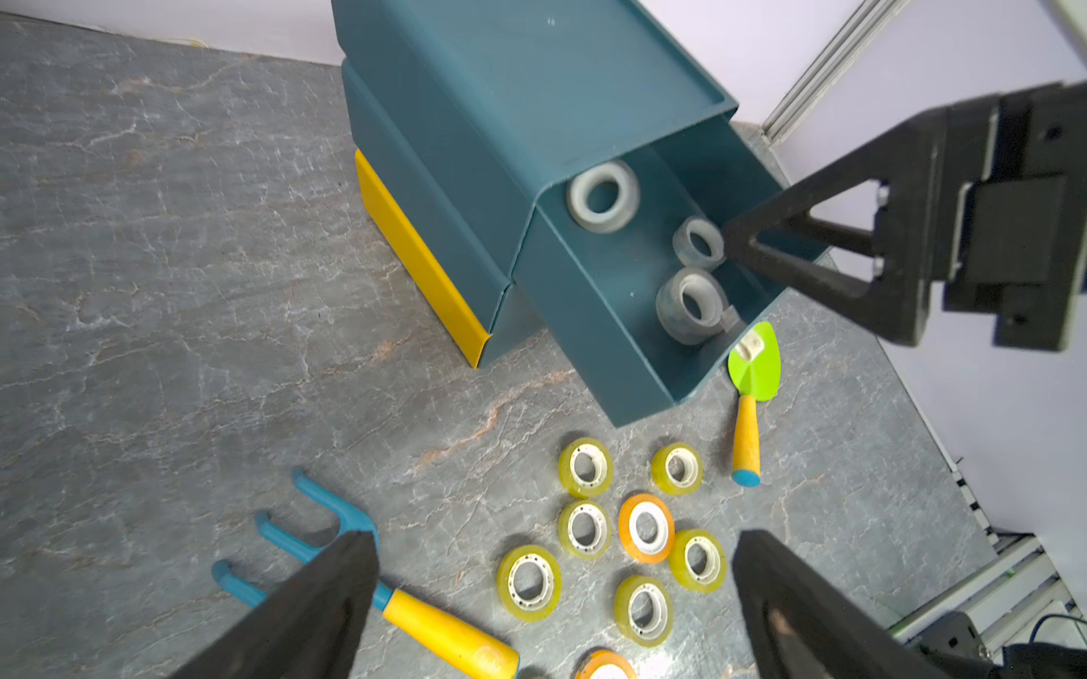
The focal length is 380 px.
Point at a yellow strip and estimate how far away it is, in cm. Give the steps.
Location: (462, 323)
Endpoints: (359, 177), (482, 351)
Size in the image = √((482 - 359)² + (351 - 177)²) = 213 px
Real size ≈ 19.8 cm
Distance from the camera = focal length · real size / size in the image = 380 · 19.8 / 213 = 35.3 cm
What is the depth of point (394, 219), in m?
0.335
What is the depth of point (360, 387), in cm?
33.0
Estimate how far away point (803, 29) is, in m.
0.625
